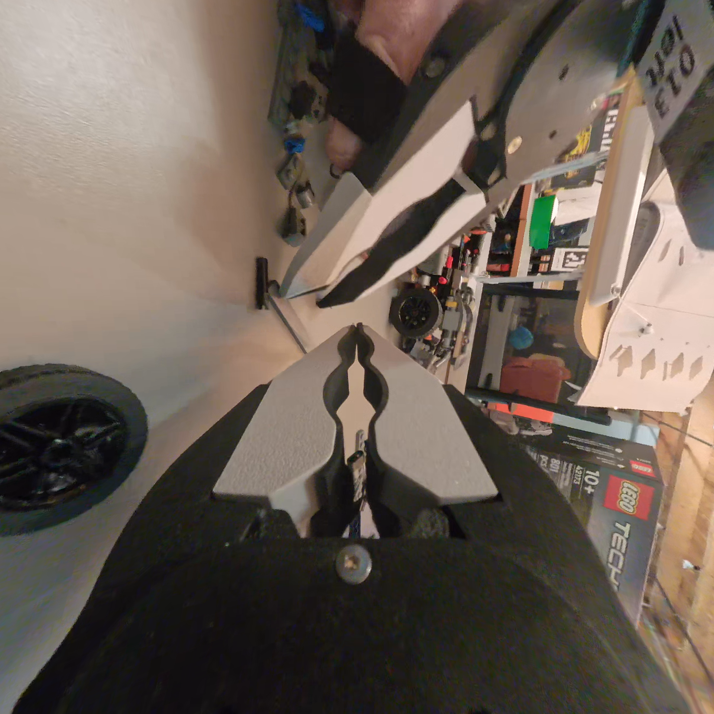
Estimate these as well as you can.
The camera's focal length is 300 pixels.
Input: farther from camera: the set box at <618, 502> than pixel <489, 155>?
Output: Yep.
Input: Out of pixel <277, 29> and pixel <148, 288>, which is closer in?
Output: Pixel <148, 288>.
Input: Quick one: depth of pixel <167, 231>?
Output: 0.105m.
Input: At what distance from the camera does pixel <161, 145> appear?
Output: 0.099m.
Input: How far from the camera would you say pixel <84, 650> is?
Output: 0.043m.
